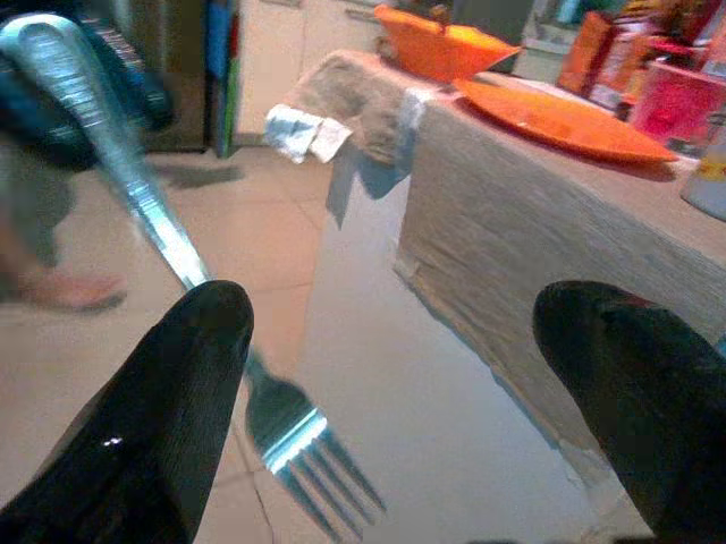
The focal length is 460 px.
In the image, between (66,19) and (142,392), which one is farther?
(66,19)

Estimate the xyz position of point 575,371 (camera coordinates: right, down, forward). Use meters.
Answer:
(0.041, 0.020, 0.088)

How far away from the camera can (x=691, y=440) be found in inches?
2.40

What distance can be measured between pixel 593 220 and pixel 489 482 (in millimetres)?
298

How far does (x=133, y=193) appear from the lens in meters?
0.133

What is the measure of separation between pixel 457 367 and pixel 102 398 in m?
0.470

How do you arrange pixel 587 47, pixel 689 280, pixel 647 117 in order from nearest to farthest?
pixel 689 280, pixel 647 117, pixel 587 47

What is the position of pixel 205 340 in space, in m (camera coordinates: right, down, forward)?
(-0.026, 0.012, 0.077)

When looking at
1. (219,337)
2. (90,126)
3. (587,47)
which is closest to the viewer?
(219,337)

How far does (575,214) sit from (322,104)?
41.8 centimetres

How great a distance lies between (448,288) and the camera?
1.625ft

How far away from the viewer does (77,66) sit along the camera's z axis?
0.125 metres

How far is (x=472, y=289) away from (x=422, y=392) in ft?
0.577

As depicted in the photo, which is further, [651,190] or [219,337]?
[651,190]

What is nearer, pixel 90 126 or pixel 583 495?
pixel 90 126

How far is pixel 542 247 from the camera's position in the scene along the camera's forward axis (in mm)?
374

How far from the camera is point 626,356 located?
7.3 cm

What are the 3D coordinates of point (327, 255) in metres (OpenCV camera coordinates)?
(-0.061, -0.019, 0.776)

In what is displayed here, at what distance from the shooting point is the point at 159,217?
5.32 inches

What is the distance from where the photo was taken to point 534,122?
18.55 inches

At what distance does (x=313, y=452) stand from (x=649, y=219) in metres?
0.284

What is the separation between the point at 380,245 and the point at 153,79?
501 mm

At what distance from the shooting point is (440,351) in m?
0.527
